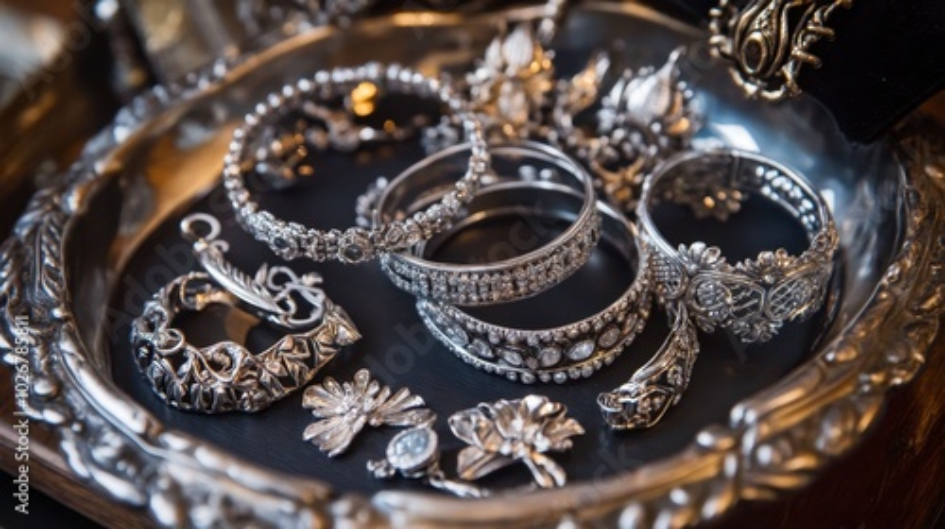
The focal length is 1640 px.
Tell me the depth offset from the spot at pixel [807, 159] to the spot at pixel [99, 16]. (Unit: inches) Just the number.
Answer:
4
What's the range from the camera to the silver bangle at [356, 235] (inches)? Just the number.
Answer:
16
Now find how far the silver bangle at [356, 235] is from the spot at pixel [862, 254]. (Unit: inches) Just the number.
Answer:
5
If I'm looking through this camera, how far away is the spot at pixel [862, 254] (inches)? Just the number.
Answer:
16
